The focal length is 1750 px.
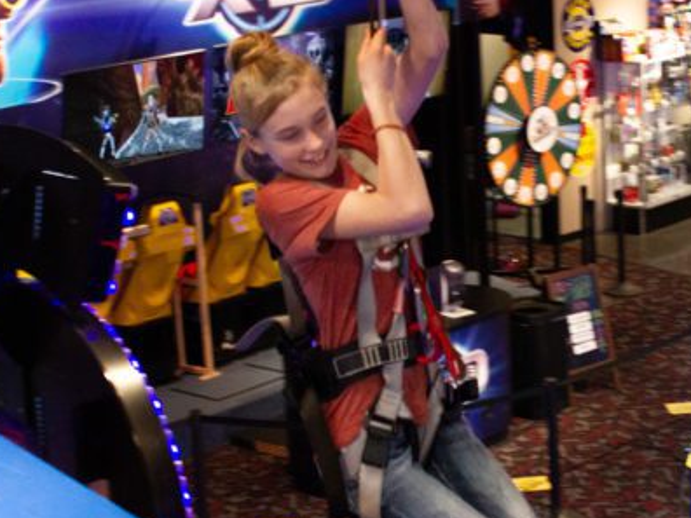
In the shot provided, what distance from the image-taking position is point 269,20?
1115 centimetres

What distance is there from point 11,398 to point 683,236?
35.6 ft

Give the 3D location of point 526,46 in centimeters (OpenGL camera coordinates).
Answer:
(147, 174, -1422)

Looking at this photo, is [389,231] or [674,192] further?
[674,192]

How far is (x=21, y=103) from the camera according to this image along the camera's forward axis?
391 inches

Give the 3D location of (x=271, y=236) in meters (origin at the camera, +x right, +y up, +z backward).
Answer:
(-0.19, 0.06, -4.70)

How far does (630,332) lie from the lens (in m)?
12.6

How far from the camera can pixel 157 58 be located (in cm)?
1099

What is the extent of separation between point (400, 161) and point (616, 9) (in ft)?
37.7

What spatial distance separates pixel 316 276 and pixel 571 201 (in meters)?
11.0

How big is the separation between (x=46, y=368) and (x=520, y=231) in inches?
435

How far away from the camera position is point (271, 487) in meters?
10.1

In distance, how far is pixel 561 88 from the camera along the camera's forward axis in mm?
12297

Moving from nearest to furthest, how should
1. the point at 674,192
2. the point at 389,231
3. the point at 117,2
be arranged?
the point at 389,231, the point at 117,2, the point at 674,192

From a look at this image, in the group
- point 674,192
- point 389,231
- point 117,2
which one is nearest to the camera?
point 389,231

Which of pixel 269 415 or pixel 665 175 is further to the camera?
pixel 665 175

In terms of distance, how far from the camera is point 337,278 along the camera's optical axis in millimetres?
4631

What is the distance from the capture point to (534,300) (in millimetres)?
10999

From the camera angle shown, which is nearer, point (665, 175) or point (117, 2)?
point (117, 2)

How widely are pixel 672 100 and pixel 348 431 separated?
11790 millimetres

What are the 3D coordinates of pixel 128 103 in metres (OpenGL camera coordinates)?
(-1.43, 1.03, -11.86)

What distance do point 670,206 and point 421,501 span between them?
11.4m

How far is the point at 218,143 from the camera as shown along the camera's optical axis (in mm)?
12659
